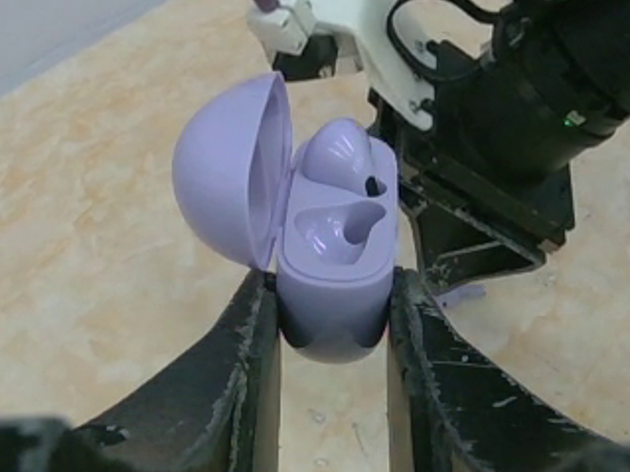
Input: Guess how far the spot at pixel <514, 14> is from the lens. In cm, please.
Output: 28.9
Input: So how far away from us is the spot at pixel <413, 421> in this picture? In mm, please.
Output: 103
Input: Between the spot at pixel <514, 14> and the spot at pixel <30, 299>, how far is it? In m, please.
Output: 0.331
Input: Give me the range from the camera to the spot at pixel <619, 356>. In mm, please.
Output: 404
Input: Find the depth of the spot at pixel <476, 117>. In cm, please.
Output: 30.7
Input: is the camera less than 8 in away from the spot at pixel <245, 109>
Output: yes
